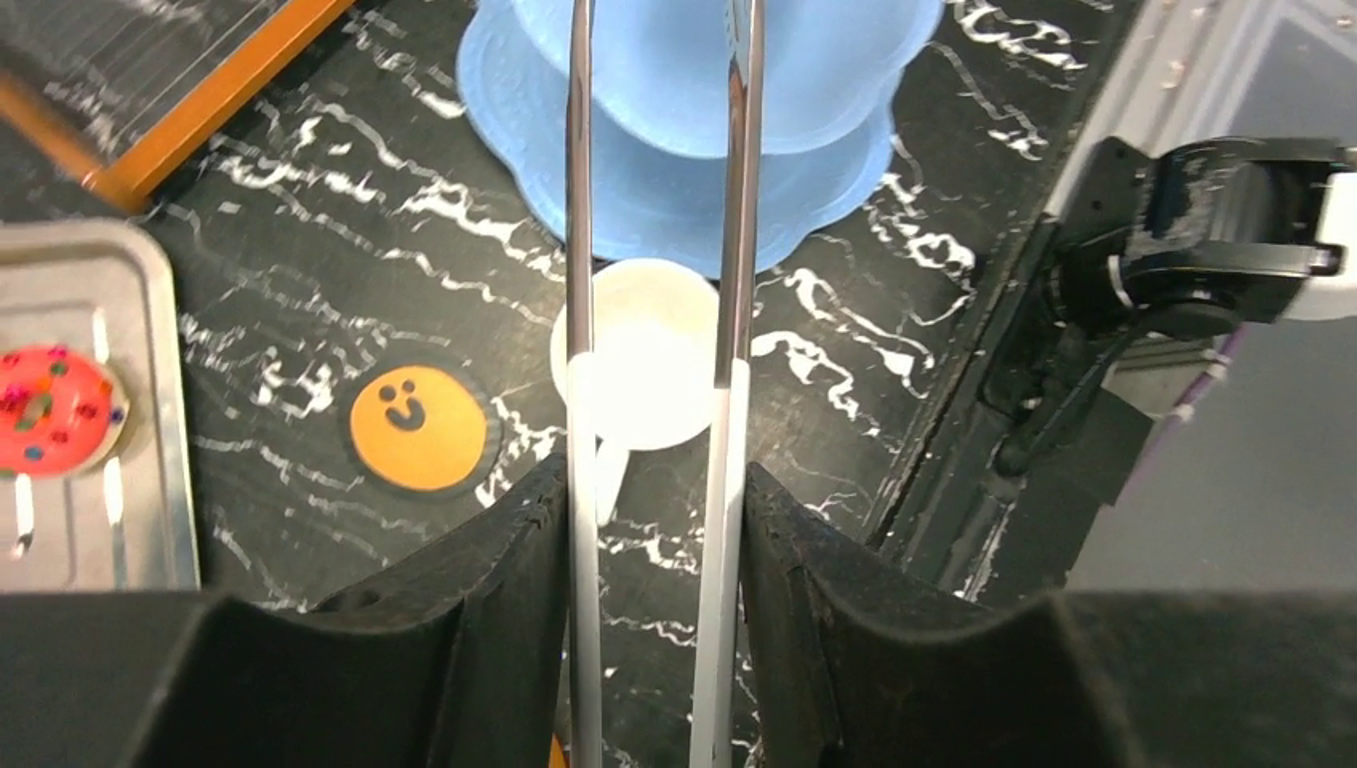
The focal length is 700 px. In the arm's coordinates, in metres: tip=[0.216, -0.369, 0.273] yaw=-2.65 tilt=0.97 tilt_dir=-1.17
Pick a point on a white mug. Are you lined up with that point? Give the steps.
White mug: pixel (656, 300)
Spot straight below the gripper: (609, 462)
Error right in the image ≈ 0.021 m
Error up in the image ≈ 0.076 m
Image right, in the arm's axes = (cos(yaw), sin(yaw)) = (cos(-2.65), sin(-2.65)) = (-0.882, -0.472)
Image up, in the arm's axes = (-sin(yaw), cos(yaw)) = (0.472, -0.882)
Move = error right × image right + error up × image up = 0.021 × (-0.882, -0.472) + 0.076 × (0.472, -0.882) = (0.017, -0.077) m
Target = tip + move = (0.216, -0.369) + (0.017, -0.077) = (0.233, -0.446) m
Length of the move = √(0.017² + (-0.077)²) = 0.079 m
Lined up (within 0.02 m)? 0.079 ≥ 0.02, so no
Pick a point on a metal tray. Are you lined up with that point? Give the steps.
Metal tray: pixel (87, 287)
Spot straight below the gripper: (609, 462)
Error right in the image ≈ -0.281 m
Error up in the image ≈ 0.093 m
Image right, in the arm's axes = (cos(yaw), sin(yaw)) = (cos(-2.65), sin(-2.65)) = (-0.882, -0.472)
Image up, in the arm's axes = (-sin(yaw), cos(yaw)) = (0.472, -0.882)
Move = error right × image right + error up × image up = -0.281 × (-0.882, -0.472) + 0.093 × (0.472, -0.882) = (0.292, 0.051) m
Target = tip + move = (0.216, -0.369) + (0.292, 0.051) = (0.508, -0.318) m
Length of the move = √(0.292² + 0.051²) = 0.296 m
Lined up (within 0.02 m)? 0.296 ≥ 0.02, so no
